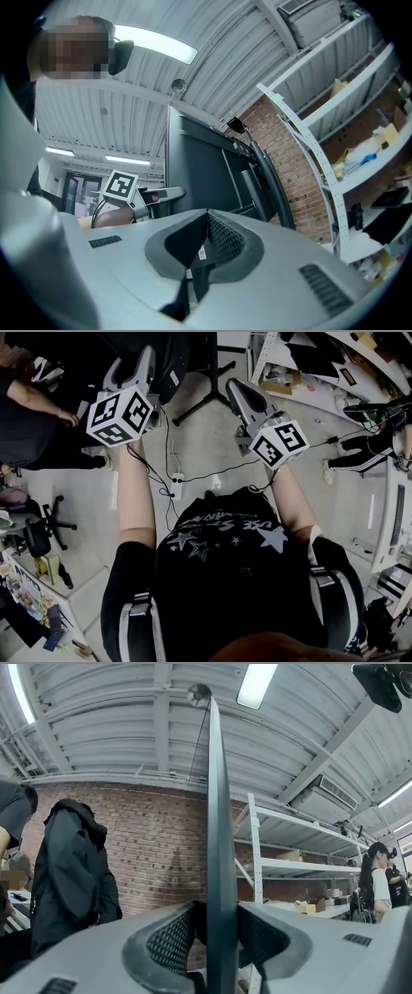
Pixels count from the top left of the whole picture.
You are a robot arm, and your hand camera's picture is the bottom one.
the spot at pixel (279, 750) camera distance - 4.6 feet
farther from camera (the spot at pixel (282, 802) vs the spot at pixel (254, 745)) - the spot at pixel (282, 802)
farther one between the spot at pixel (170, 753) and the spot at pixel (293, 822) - the spot at pixel (170, 753)
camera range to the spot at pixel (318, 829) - 3.4 feet
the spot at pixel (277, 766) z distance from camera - 5.3 feet
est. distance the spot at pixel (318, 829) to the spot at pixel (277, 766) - 3.5 feet
